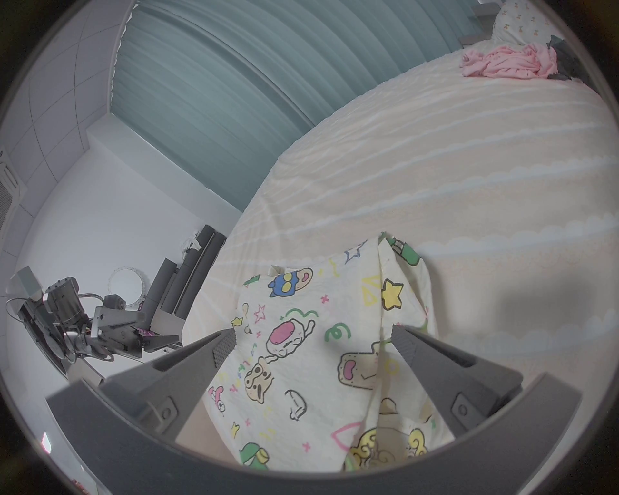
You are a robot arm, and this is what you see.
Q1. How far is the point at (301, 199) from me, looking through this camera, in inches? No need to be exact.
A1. 16

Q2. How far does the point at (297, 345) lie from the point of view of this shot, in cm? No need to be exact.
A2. 14

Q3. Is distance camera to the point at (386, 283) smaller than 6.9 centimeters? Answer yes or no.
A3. No.

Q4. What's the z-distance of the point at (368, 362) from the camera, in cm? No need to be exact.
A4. 9

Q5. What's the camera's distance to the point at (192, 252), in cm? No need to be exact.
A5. 180

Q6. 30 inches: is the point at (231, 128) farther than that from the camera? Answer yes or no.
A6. Yes.

